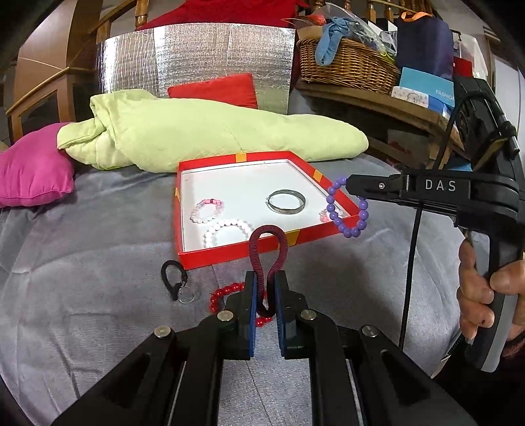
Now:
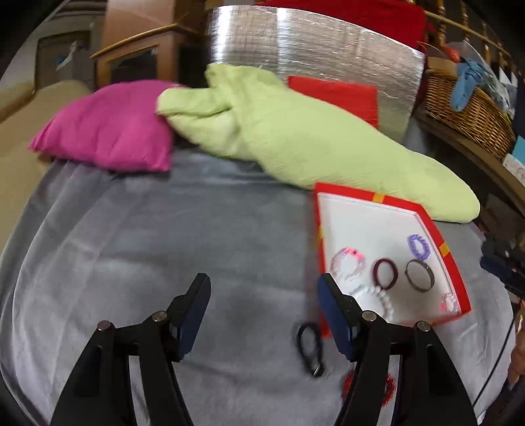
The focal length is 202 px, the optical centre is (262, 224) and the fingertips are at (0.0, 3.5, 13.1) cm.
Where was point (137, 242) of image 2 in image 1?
[54, 249]
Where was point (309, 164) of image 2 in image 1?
[170, 150]
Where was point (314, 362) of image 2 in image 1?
[180, 291]
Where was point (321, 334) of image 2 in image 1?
[183, 267]
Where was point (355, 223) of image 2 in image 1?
[217, 182]
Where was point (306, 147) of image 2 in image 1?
[167, 138]
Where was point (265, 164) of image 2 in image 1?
[136, 162]
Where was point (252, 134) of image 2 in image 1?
[121, 142]
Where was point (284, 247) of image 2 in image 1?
[153, 215]
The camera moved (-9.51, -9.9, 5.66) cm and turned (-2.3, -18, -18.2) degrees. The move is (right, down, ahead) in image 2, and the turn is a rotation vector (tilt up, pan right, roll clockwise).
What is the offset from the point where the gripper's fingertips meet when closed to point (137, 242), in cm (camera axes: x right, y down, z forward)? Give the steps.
Match in image 1: (54, 249)
Lens distortion: too large to triangulate
Estimated depth ≈ 25.8 cm
Right of the camera ≈ -18.6 cm
Down from the camera ≈ 2.6 cm
Offset = (right, down, depth) − fingertips = (-18.6, 2.6, 25.8) − (0.0, 3.5, 13.1) = (-18.6, -0.9, 12.7) cm
Is that point where the fingertips would close? no
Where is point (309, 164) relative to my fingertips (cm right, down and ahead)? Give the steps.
Match in image 1: (170, 150)
Lens distortion: too large to triangulate
Estimated depth ≈ 33.6 cm
Right of the camera ≈ 8.4 cm
Down from the camera ≈ -10.7 cm
Offset = (right, down, depth) − fingertips = (8.4, -10.7, 33.6) − (0.0, 3.5, 13.1) = (8.4, -14.2, 20.5) cm
Is that point where the fingertips would close? no
